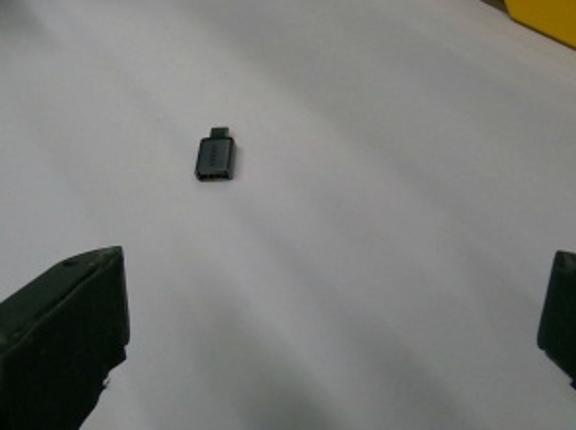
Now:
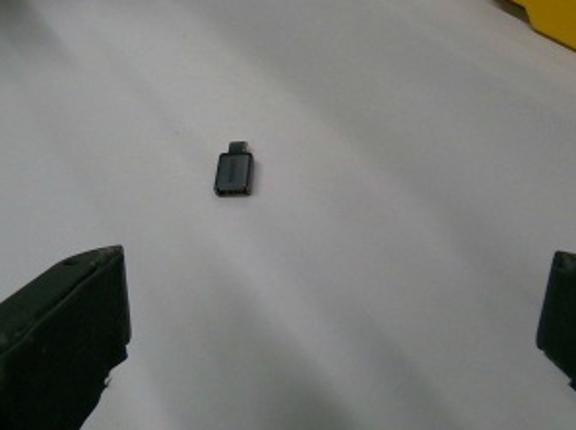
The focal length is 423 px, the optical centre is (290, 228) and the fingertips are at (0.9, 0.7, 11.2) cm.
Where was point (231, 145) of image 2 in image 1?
[213, 130]
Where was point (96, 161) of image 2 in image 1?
[76, 148]
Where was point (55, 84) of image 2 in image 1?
[39, 72]
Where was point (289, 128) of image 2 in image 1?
[272, 115]
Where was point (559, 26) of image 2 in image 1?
[535, 13]
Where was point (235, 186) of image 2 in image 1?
[216, 171]
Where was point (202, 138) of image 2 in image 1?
[184, 124]
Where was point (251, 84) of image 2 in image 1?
[233, 72]
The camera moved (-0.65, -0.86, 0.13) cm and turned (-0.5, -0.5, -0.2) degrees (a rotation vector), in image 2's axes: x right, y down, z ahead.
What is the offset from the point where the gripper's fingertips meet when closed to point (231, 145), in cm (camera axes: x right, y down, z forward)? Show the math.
In image 1: (213, 130)
Lens distortion: small
Corrected for the turn = (213, 130) rotated by (0.5, 0.5, 0.2) degrees = (217, 126)
Parallax in y = 126 - 145 = -19 px
Pixels from centre = 126 - 228 = -102 px
Depth = (focal length * move down - pixels from centre * move ahead) / parallax = (423 * (-0.86) - (-102) * 0.13) / (-19) = (-363.78 - (-13.26)) / (-19) = -350.52 / (-19) = 18.4 cm
Right of the camera = (x - centre x) * depth / focal length = (231 - 290) * 18.4 / 423 = -2.6 cm
Down from the camera = (y - centre y) * depth / focal length = (145 - 228) * 18.4 / 423 = -3.6 cm
Offset = (right, down, depth) - fingertips = (-2.6, -3.6, 18.4) - (0.9, 0.7, 11.2) = (-3.5, -4.3, 7.2) cm
Would closing now pinch that exact spot? no
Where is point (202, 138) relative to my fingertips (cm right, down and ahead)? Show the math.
In image 1: (184, 124)
Lens distortion: small
Corrected for the turn = (184, 124) rotated by (0.5, 0.5, 0.2) degrees = (188, 120)
Parallax in y = 120 - 138 = -18 px
Pixels from centre = 120 - 228 = -108 px
Depth = (focal length * move down - pixels from centre * move ahead) / parallax = (423 * (-0.86) - (-108) * 0.13) / (-18) = (-363.78 - (-14.04)) / (-18) = -349.74 / (-18) = 19.4 cm
Right of the camera = (x - centre x) * depth / focal length = (202 - 290) * 19.4 / 423 = -4.0 cm
Down from the camera = (y - centre y) * depth / focal length = (138 - 228) * 19.4 / 423 = -4.1 cm
Offset = (right, down, depth) - fingertips = (-4.0, -4.1, 19.4) - (0.9, 0.7, 11.2) = (-4.9, -4.8, 8.2) cm
Would closing now pinch that exact spot? no
